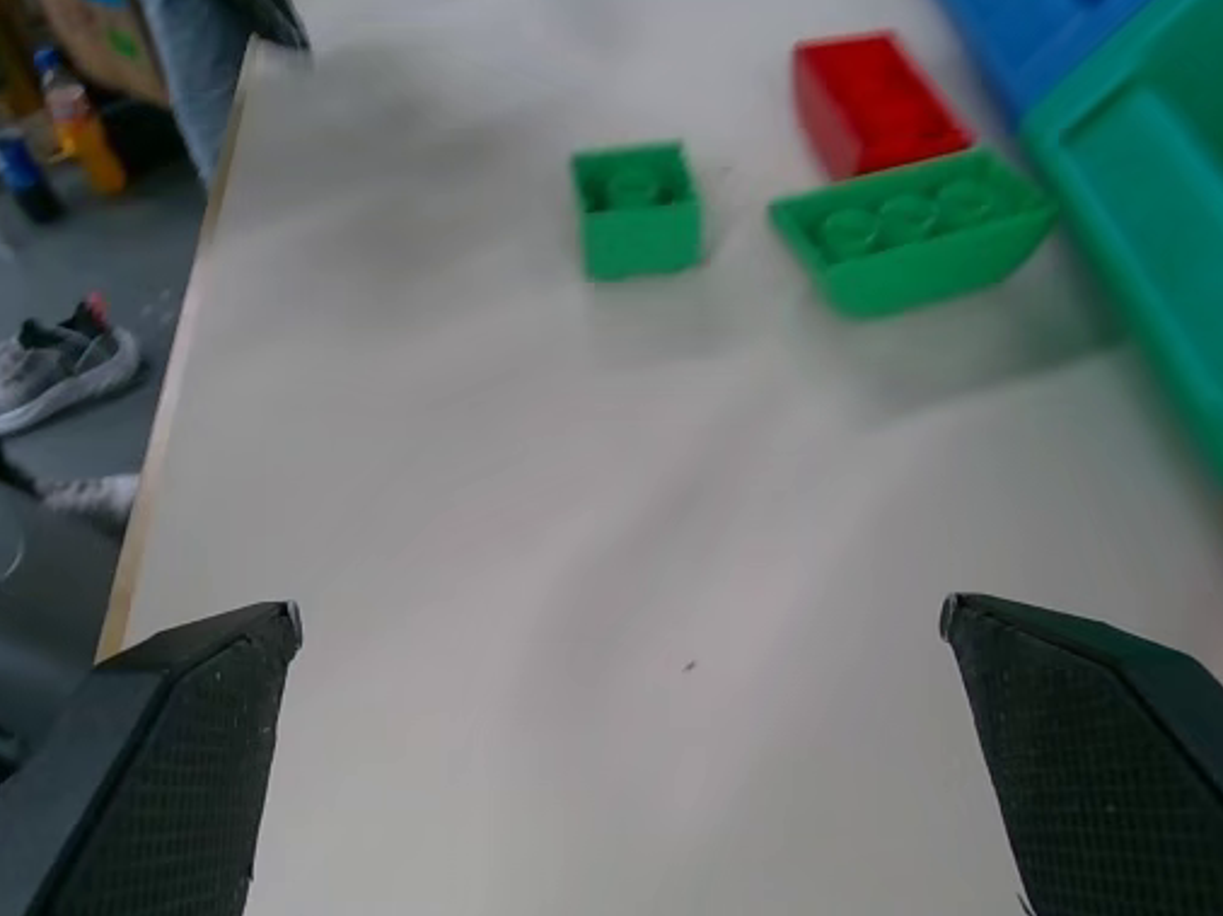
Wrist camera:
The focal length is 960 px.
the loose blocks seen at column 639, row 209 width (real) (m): 0.030
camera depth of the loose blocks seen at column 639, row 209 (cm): 24.7
